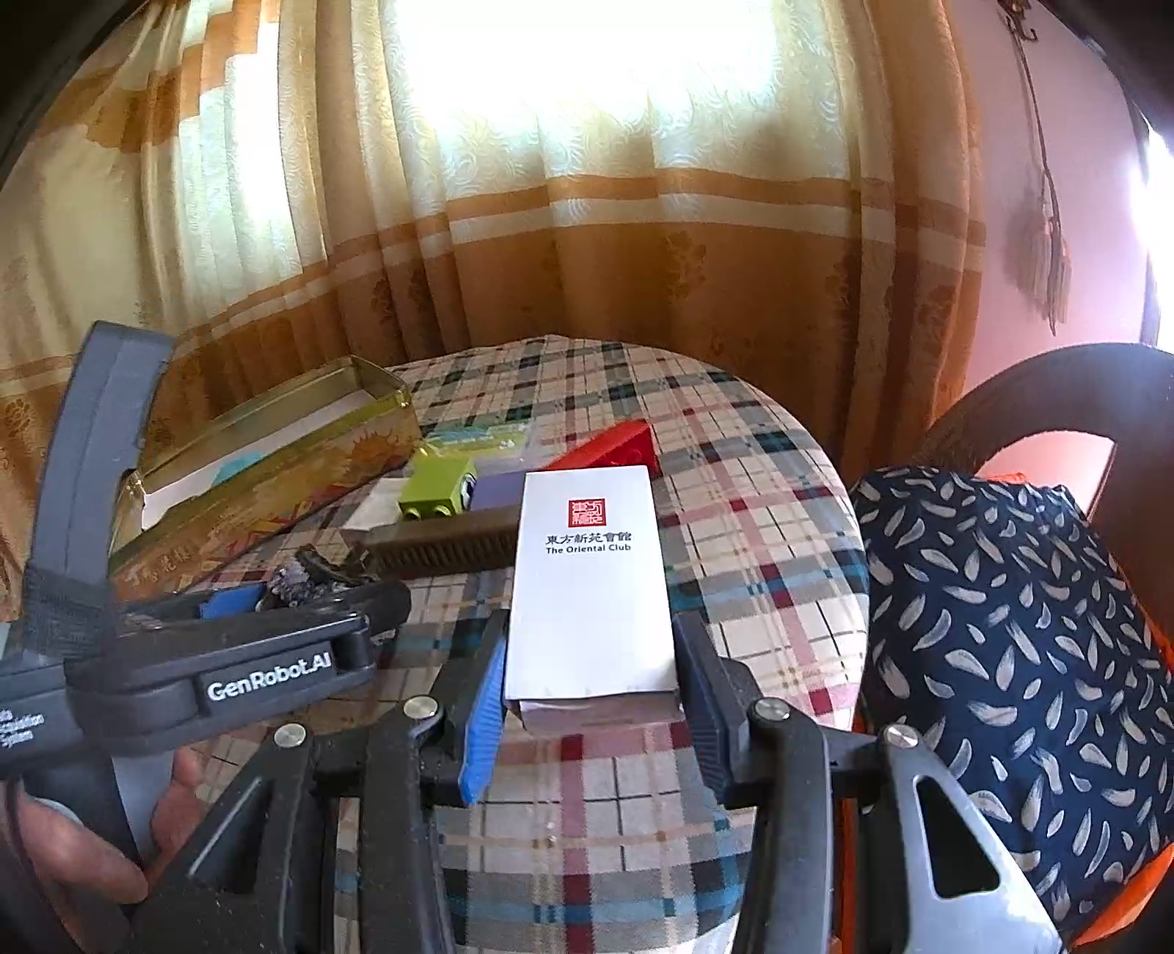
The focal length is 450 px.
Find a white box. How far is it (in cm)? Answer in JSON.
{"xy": [588, 657], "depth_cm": 10.1}
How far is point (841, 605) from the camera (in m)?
0.15
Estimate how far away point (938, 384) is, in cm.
35.5
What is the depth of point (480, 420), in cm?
35.1
